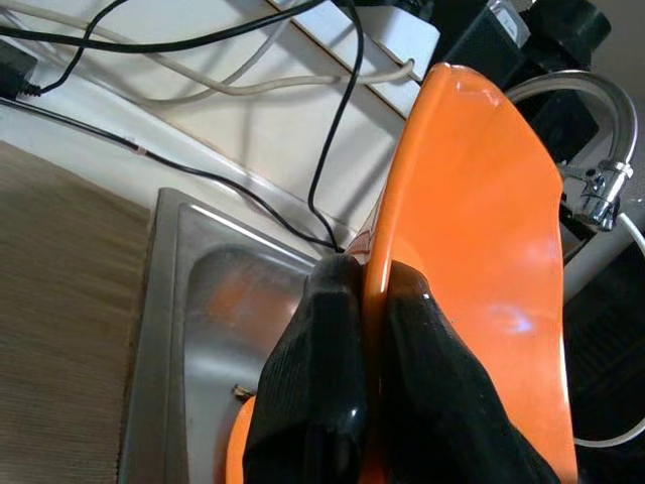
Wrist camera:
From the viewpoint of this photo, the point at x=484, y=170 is 167 millimetres away.
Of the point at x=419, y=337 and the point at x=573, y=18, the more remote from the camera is the point at x=573, y=18.
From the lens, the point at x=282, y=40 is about 433 millimetres away.
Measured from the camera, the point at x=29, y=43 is 355 millimetres away.
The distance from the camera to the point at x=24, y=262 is 227 millimetres.
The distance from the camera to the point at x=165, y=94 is 433 millimetres.
